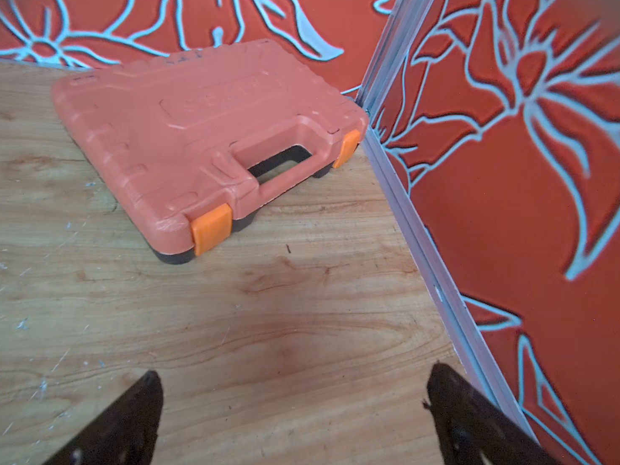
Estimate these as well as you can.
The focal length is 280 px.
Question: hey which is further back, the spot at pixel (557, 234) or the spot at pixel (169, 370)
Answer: spot at pixel (557, 234)

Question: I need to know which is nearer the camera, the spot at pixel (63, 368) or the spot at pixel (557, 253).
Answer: spot at pixel (63, 368)

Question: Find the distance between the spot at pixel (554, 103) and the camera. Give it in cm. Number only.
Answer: 25.9

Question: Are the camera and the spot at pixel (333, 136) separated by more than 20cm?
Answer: yep

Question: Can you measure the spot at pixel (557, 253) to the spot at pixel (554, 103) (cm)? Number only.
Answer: 12.5

